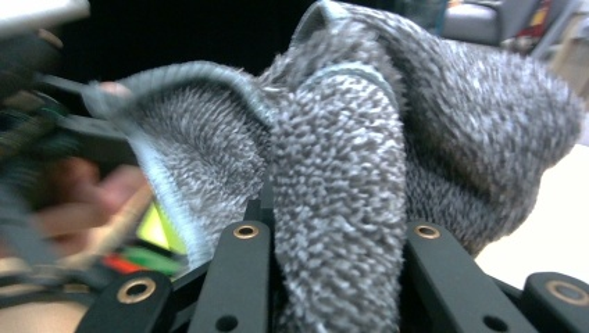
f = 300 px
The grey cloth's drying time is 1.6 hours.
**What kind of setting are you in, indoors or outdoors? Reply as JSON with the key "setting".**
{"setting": "indoors"}

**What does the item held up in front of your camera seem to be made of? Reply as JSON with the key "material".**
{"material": "fluffy fabric"}

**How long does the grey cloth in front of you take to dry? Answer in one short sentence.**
The grey cloth takes 1.6 hours to dry.

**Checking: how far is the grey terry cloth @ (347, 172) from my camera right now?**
By my estimate, the grey terry cloth @ (347, 172) is 6.6 centimeters from the camera.

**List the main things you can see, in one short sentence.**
I can see a grey cloth with pale blue edging, black gripper parts, a blurry hand and a pale surface.

